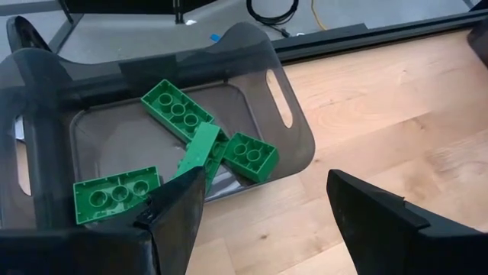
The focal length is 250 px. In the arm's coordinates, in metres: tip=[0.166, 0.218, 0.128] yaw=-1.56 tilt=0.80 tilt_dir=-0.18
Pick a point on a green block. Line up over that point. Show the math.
Green block: pixel (168, 104)
Going straight down, the gripper lands at: (229, 221)
Error right in the image ≈ -0.064 m
Error up in the image ≈ 0.100 m
Image right, in the arm's axes = (cos(yaw), sin(yaw)) = (cos(-1.56), sin(-1.56)) = (0.011, -1.000)
Image up, in the arm's axes = (-sin(yaw), cos(yaw)) = (1.000, 0.011)
Move = error right × image right + error up × image up = -0.064 × (0.011, -1.000) + 0.100 × (1.000, 0.011) = (0.099, 0.065) m
New position = tip + move = (0.166, 0.218) + (0.099, 0.065) = (0.265, 0.283) m
Distance to move = √(0.099² + 0.065²) = 0.118 m
Lined up before moving (within 0.02 m)? 0.118 ≥ 0.02, so no
